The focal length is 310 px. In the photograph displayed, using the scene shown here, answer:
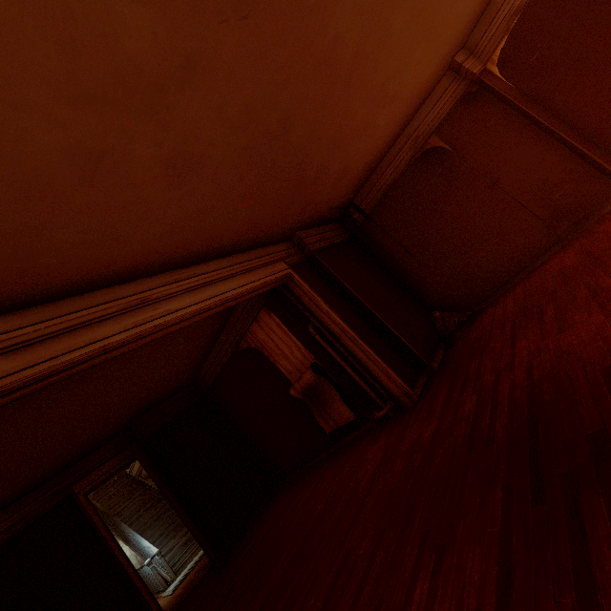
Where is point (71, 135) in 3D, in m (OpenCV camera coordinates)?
(-1.67, -1.21, 2.18)

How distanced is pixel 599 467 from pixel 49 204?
4107mm

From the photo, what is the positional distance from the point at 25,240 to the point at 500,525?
4.03m

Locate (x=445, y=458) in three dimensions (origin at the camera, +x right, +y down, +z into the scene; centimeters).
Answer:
(138, 151, 301)

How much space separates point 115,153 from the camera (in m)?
2.50

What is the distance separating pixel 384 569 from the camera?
2412mm

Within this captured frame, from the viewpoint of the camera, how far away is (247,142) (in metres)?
3.47

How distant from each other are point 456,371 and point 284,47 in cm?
470

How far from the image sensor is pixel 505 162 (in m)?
5.84

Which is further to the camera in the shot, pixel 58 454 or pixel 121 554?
pixel 121 554

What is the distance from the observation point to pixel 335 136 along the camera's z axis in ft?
15.5

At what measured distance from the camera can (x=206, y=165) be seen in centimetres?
329

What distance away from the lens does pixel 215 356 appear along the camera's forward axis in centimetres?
812

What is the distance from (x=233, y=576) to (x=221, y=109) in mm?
6971

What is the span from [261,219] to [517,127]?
504 centimetres

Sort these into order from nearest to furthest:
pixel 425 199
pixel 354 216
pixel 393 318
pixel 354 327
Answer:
pixel 354 327, pixel 393 318, pixel 425 199, pixel 354 216

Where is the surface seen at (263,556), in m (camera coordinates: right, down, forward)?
(-0.66, 4.00, 4.88)

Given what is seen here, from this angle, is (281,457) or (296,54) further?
(281,457)

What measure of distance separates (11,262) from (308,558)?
14.1 feet

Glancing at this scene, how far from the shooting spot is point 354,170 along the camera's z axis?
6.17 metres

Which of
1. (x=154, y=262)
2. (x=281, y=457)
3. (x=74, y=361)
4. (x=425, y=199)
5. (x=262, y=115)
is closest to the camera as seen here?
(x=74, y=361)

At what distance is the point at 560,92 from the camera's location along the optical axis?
5109 mm

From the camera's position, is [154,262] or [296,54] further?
[154,262]
